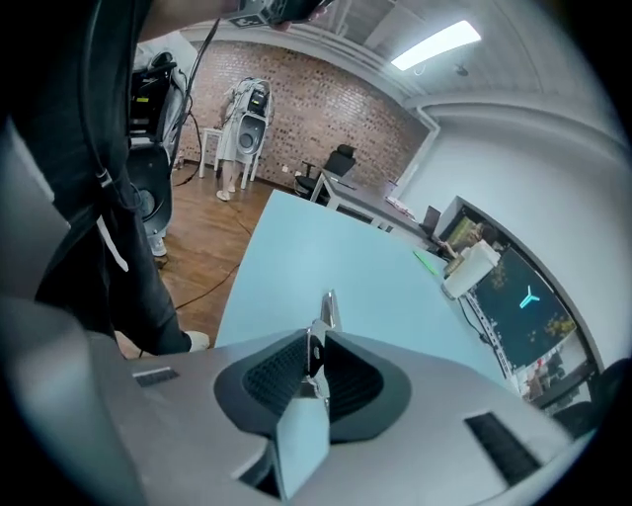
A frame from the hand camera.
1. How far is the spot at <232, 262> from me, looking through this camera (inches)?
approximately 40.8 inches
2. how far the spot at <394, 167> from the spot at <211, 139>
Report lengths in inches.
approximately 126.0 inches
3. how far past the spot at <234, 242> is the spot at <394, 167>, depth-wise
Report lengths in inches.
approximately 45.5 inches
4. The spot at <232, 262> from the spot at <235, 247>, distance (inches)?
approximately 6.4 inches
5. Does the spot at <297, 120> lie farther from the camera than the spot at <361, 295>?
yep
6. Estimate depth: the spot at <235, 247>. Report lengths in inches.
approximately 45.2 inches
